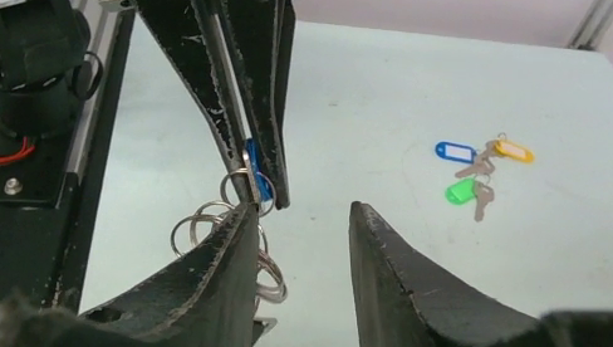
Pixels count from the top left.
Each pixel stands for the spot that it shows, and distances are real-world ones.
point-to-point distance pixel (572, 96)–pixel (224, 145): 69.8cm
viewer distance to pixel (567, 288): 51.6cm
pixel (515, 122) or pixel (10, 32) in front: pixel (10, 32)
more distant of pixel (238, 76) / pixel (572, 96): pixel (572, 96)
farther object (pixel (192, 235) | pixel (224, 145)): pixel (192, 235)
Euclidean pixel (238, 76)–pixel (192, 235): 32.0cm
